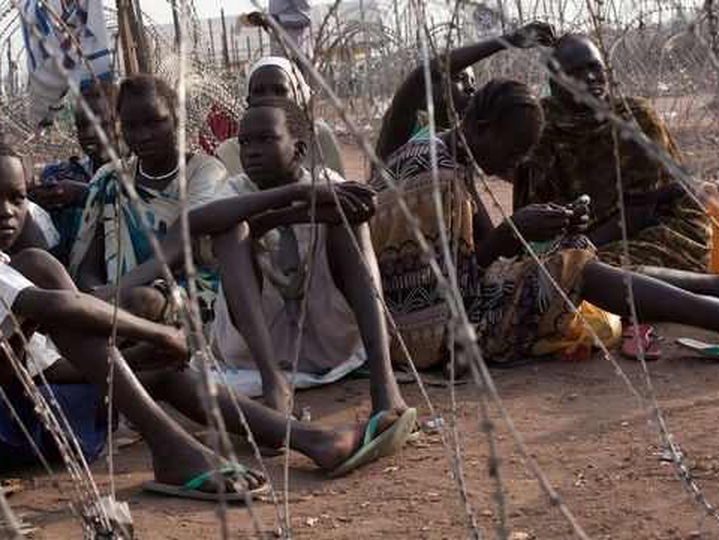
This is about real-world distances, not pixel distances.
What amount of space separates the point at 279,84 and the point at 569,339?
1.59 m

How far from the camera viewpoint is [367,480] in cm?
268

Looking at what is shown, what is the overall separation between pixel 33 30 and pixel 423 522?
1516 mm

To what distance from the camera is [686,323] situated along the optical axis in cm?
359

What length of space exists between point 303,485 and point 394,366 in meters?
1.00

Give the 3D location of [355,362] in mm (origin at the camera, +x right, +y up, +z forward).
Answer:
(-12, -299, 3598)

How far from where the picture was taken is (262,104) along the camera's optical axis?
367cm

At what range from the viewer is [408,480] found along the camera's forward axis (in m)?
2.66

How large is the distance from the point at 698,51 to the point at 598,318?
9573 millimetres

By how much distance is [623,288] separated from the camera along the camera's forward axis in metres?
3.48

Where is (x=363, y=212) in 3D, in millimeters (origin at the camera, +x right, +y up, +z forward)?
(10, 161, 3086)

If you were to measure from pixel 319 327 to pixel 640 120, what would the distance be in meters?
1.60

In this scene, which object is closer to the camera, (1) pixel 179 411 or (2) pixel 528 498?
(2) pixel 528 498

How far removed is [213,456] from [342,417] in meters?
0.76

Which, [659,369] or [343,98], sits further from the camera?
[343,98]

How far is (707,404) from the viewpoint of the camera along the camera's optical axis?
3.13 meters

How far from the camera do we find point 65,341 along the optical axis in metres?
2.51

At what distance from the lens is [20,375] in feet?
5.16

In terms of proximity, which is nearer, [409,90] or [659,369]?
[659,369]

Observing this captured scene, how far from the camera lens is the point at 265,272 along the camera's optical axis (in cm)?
352

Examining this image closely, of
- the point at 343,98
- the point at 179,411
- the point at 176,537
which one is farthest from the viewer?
the point at 343,98

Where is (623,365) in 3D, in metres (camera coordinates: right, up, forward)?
(0.85, -0.31, 3.59)

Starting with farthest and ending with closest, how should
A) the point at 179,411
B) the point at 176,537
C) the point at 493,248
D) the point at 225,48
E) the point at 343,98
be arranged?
1. the point at 225,48
2. the point at 343,98
3. the point at 493,248
4. the point at 179,411
5. the point at 176,537
